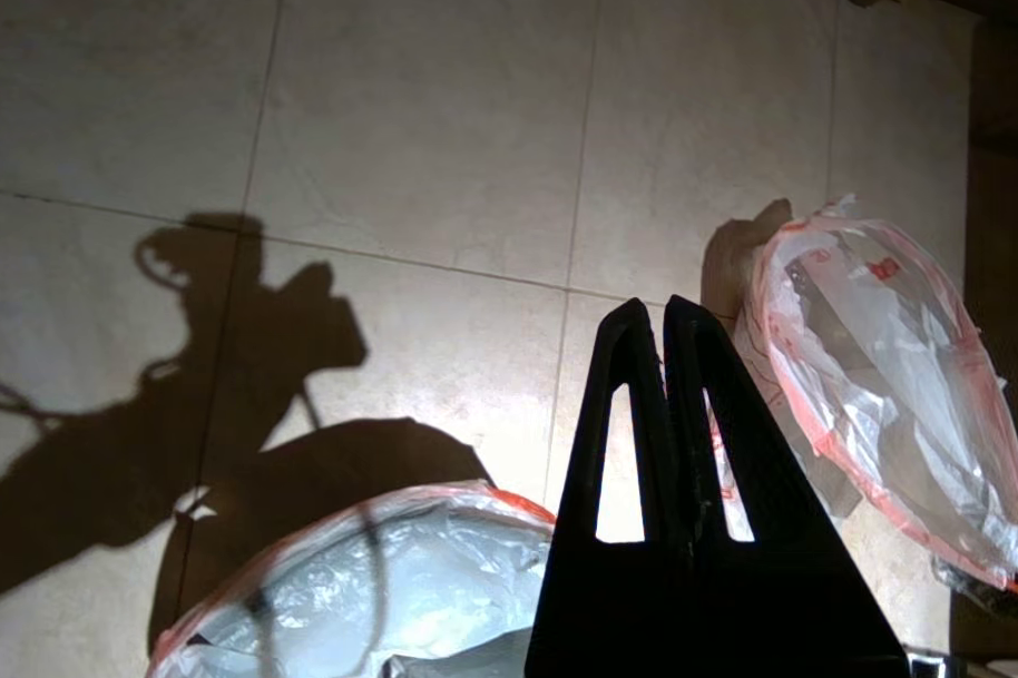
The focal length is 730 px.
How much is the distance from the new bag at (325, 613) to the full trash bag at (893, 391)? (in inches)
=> 18.7 in.
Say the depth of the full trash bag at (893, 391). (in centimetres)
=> 61.7 cm.
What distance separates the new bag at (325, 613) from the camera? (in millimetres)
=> 402 mm.
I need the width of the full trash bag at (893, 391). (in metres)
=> 0.169 m.
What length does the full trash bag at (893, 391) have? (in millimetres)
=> 349 mm.
